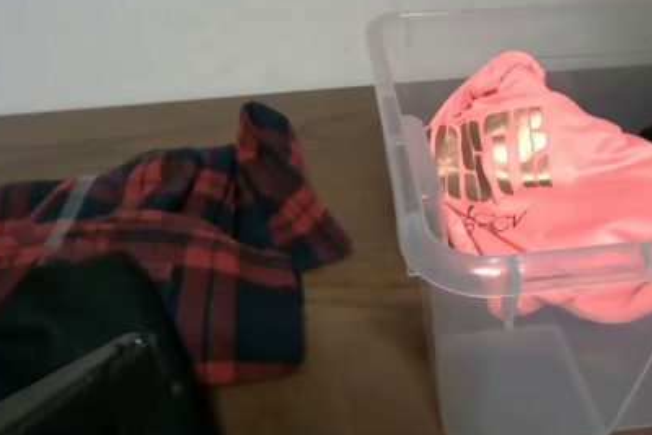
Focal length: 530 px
Robot, how far forward along the gripper's axis is the plaid cloth at (212, 212) from your fingertips? Answer in a sentence.
Answer:
Only counting the approach direction, the plaid cloth at (212, 212) is forward of the fingertip plane by 21.9 cm.
Would the gripper have to move left or right to meet the dark garment at (75, 307)? Answer in a sentence.
Answer:
Aligning the TCP with the dark garment at (75, 307) requires a shift to the left.
How big is the sideways gap from the hand to the plaid cloth at (212, 212), and which way? Answer in a sentence.
Answer:
The horizontal offset in the image from the tool tip to the plaid cloth at (212, 212) is 11.9 cm left.
